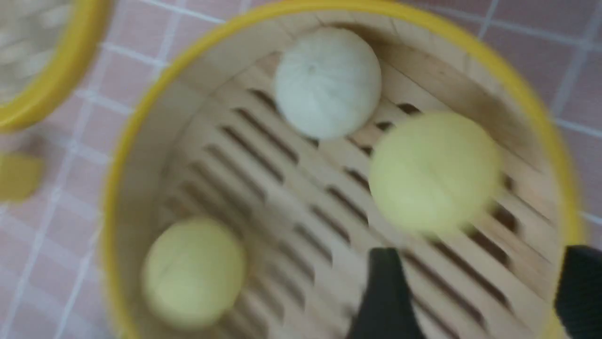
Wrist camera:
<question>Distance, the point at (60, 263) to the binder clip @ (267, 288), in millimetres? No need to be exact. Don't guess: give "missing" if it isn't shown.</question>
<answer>missing</answer>
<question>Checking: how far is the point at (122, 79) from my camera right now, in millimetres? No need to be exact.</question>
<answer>302 millimetres.</answer>
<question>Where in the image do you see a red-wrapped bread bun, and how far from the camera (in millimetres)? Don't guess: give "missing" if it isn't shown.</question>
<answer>missing</answer>
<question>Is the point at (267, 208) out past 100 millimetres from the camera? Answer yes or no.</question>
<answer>Yes.</answer>
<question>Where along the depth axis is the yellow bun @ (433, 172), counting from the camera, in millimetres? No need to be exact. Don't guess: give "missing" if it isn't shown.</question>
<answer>181 millimetres.</answer>
